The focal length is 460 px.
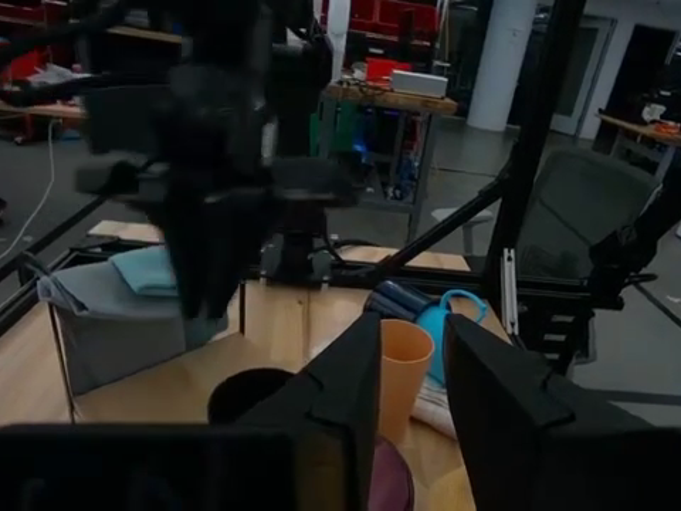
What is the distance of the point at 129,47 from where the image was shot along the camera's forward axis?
4596 mm

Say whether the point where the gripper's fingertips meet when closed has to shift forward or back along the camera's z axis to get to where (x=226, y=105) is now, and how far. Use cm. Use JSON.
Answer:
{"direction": "forward", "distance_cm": 15.5}

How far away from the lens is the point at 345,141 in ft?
12.005

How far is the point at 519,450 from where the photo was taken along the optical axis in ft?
0.206

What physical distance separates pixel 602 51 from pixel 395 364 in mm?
6253

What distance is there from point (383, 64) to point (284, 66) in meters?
2.438

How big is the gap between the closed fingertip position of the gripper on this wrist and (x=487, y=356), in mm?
30

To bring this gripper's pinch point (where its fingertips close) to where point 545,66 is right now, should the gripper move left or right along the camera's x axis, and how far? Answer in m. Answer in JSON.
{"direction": "right", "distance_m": 0.291}

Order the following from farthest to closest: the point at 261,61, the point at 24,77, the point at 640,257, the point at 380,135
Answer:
1. the point at 380,135
2. the point at 24,77
3. the point at 640,257
4. the point at 261,61

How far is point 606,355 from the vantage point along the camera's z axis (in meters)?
2.264

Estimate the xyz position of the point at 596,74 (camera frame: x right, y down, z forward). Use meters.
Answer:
(3.117, -2.204, 5.331)

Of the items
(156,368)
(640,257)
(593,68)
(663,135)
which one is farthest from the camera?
(593,68)

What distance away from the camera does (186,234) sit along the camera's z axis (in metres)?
0.293

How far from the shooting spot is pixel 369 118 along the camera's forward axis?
3592mm

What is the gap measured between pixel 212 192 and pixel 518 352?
9.38 inches

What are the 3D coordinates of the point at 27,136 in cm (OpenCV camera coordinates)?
(-273.1, -103.9, 423.8)

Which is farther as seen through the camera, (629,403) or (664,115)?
(664,115)

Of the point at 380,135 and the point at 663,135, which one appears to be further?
the point at 663,135

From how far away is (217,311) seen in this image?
0.994ft

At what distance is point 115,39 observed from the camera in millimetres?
4535

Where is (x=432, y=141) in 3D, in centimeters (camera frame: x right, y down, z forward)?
(51.6, -63.9, 254.4)

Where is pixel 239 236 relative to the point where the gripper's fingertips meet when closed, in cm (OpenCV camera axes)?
(-8.0, -3.2, 17.5)

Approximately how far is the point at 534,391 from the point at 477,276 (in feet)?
2.806

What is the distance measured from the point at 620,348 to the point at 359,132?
2.396 meters

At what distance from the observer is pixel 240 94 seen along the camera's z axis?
274 mm

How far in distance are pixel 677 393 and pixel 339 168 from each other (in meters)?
2.491

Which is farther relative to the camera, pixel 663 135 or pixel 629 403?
pixel 663 135
